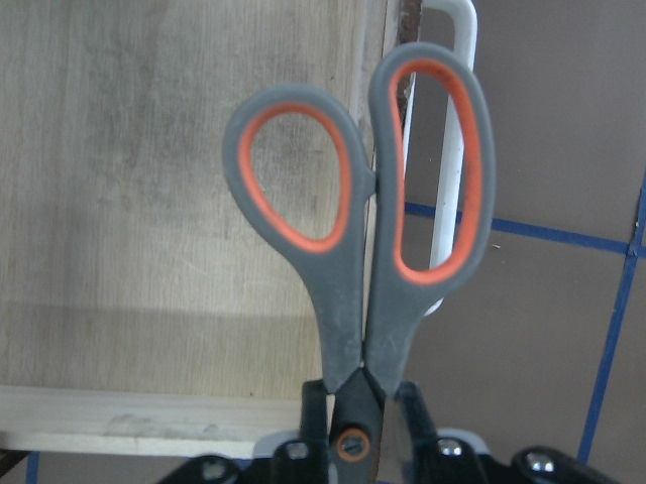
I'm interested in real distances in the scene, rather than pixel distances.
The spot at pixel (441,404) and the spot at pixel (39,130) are 14.1 inches apart.
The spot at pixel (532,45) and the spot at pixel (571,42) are 1.2 inches apart.
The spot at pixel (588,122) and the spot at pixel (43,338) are 16.5 inches apart.
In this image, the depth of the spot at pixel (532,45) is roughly 14.6 inches.
